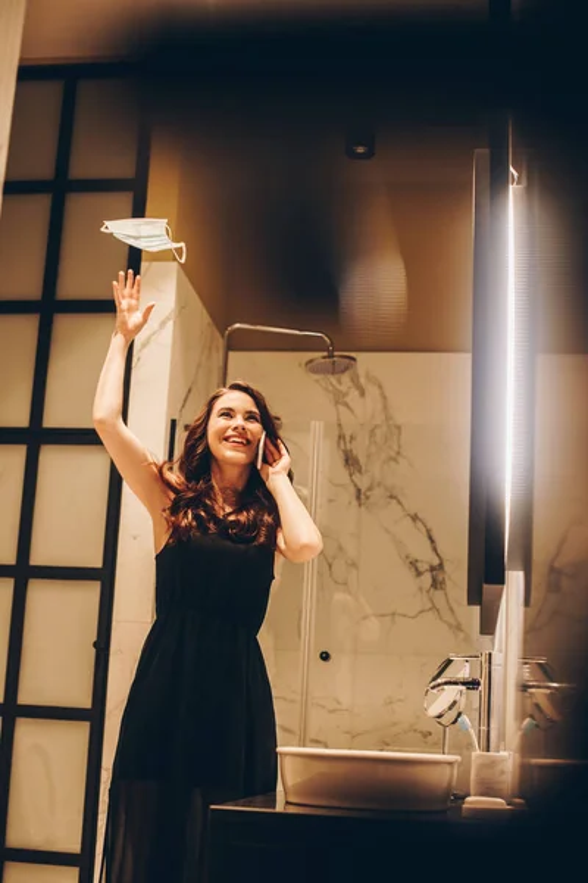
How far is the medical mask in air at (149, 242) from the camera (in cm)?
218.2
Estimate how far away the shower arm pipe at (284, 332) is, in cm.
315.6
